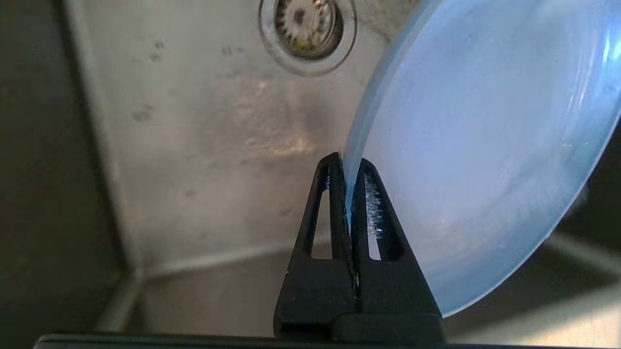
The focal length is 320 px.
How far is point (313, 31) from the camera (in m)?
0.376
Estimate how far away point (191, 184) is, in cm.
36.0
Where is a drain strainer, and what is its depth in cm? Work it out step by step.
Pixel: (307, 27)
Opposite edges: (262, 37), (354, 37)
Apparent size = 354 - 262 = 92 px
Physical size ≈ 11.6 cm
Distance from the camera = focal length * physical size / apparent size = 320 * 11.6 / 92 = 40.3 cm
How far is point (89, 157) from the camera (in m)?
0.299
